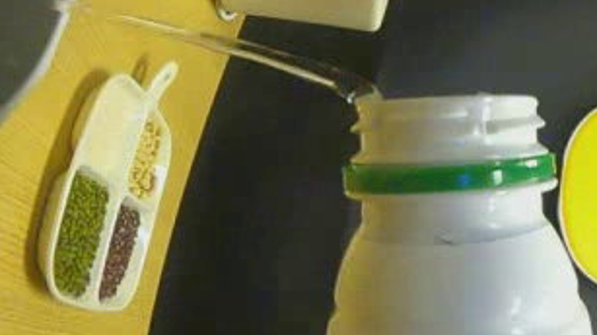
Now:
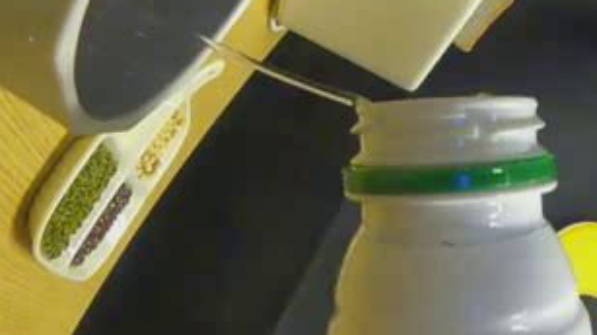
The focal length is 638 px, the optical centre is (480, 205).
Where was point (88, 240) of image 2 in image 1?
[110, 270]
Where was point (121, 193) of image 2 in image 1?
[125, 217]
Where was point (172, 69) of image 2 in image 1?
[22, 68]
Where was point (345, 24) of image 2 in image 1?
out of view
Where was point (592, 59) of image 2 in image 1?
out of view
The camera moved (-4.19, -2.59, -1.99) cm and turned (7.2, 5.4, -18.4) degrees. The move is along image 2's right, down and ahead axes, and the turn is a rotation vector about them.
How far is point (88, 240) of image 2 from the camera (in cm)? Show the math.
In image 1: (110, 270)
Lens distortion: too large to triangulate
Depth by eye ≈ 47.2 cm
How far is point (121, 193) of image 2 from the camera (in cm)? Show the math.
In image 1: (125, 217)
Lens distortion: too large to triangulate
Depth by eye ≈ 50.5 cm
